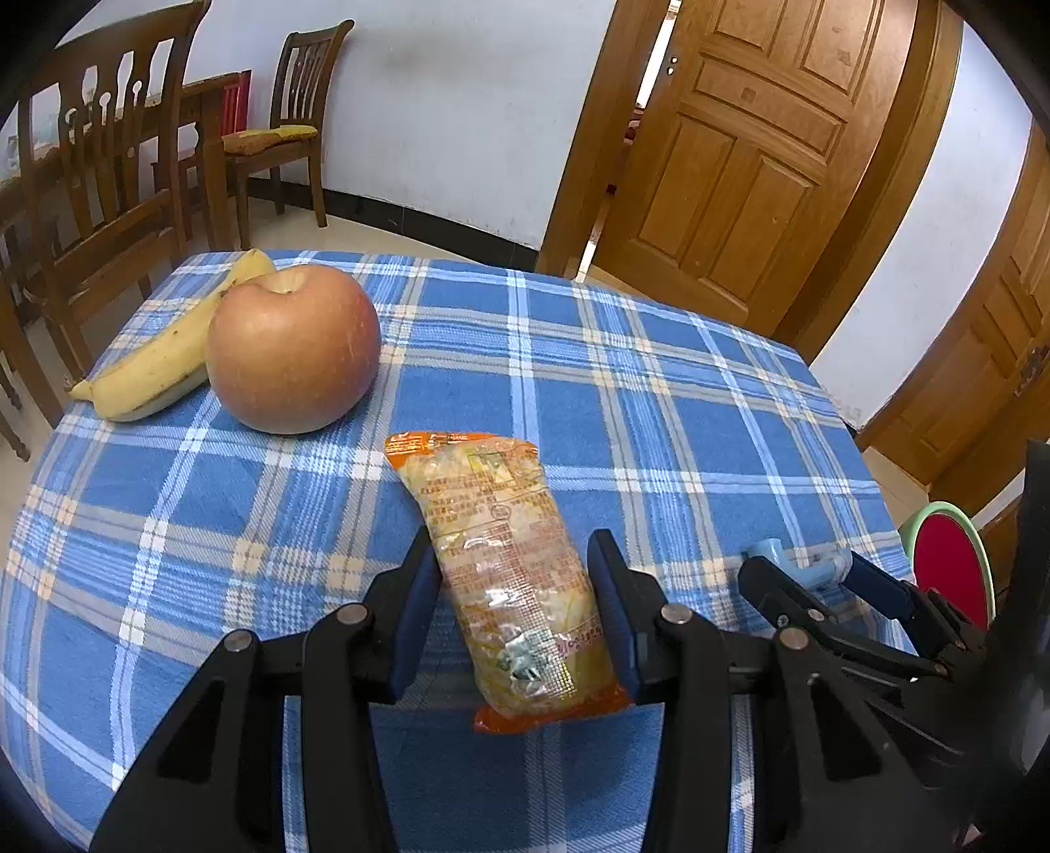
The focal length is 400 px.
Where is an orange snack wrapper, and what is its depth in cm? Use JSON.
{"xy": [523, 596], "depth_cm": 9.9}
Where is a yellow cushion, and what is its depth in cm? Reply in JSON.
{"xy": [242, 143], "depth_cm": 86.3}
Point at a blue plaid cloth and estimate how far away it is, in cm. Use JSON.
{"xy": [687, 434], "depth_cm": 21.0}
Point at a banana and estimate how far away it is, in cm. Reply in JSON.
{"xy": [176, 348], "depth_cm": 13.0}
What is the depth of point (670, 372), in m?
0.243
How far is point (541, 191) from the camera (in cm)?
112.7
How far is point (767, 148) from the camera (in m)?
0.899
